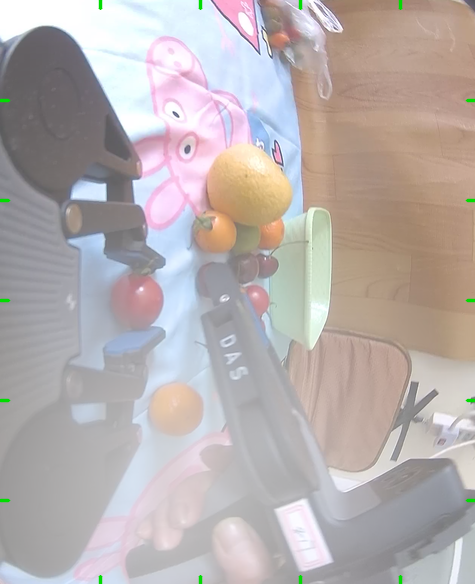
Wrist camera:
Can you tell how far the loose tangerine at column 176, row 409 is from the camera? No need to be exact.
~164 millimetres.
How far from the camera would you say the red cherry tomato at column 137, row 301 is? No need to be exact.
~130 millimetres.
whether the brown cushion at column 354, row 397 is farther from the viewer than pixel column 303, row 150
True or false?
True.
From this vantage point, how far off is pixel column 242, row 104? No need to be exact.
~244 millimetres.
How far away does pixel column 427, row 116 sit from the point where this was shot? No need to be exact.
~340 millimetres.
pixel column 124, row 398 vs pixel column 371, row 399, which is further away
Pixel column 371, row 399.
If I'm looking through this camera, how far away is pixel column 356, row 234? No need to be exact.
~476 millimetres.
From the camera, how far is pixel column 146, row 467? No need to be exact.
~173 millimetres.
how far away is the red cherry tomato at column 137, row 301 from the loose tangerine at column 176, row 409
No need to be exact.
~78 millimetres.
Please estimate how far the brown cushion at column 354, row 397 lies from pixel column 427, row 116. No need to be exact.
~570 millimetres.
